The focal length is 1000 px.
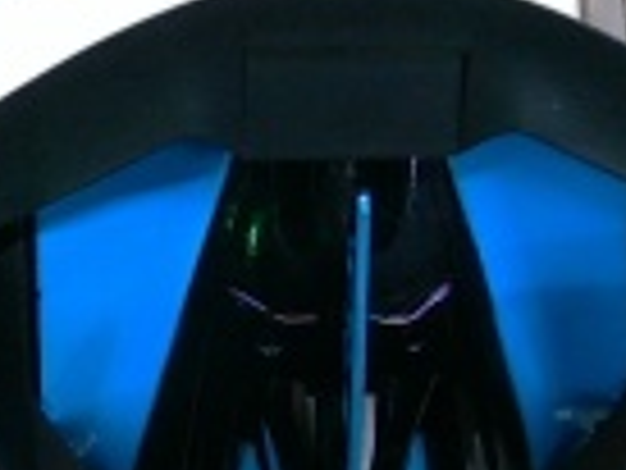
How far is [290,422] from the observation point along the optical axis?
3.43 inches

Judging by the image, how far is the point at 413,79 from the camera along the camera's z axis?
73 millimetres

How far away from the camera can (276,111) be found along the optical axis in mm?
73

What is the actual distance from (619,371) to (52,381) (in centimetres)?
4.8

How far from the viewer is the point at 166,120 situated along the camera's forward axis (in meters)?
0.073

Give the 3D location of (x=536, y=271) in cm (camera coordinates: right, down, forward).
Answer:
(1.8, 0.3, 8.5)

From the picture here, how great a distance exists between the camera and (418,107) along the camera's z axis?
2.92 inches

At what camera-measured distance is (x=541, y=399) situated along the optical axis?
0.088 m

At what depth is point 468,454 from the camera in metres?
0.089

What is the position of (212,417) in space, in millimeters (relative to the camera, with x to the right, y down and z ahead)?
(-9, 16, 86)

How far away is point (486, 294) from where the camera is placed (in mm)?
85

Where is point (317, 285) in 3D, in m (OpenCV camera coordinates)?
(0.000, 0.004, 0.084)

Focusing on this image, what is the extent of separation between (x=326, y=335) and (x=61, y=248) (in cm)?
2.3

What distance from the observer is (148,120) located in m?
0.073

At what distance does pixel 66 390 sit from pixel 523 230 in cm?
4.0

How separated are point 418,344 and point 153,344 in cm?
2.3
